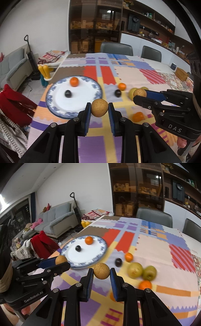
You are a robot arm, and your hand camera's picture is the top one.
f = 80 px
Prompt: Of the plate seen at (60, 109) and the small brown fruit seen at (99, 109), which has the smaller depth?
Response: the small brown fruit

Prompt: How far into the scene is the surface at (87, 31), counting from the camera?
Response: 108.5 cm

Prompt: Estimate depth: the surface at (72, 86).
Response: 30.4 cm

Prompt: Report the point-to-point distance between the plate seen at (60, 109) and the small brown fruit seen at (99, 109).
Response: 17.9 cm

Prompt: Which of these is closer to the viewer: the surface at (46, 75) or the surface at (154, 118)?
Response: the surface at (154, 118)

Prompt: Where along the depth axis is the surface at (56, 52), counting from the camera?
Response: 127.1 cm

